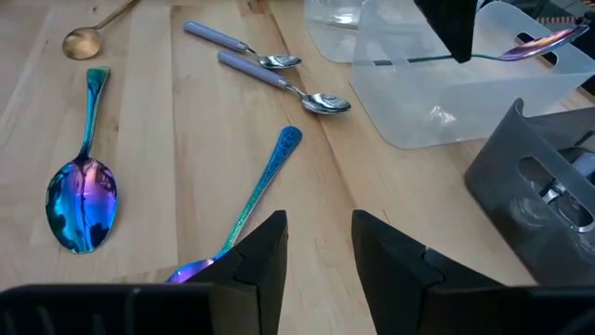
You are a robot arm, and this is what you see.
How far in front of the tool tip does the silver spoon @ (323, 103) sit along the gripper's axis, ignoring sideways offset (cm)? 20.7 cm
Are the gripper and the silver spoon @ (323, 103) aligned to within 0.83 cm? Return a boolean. false
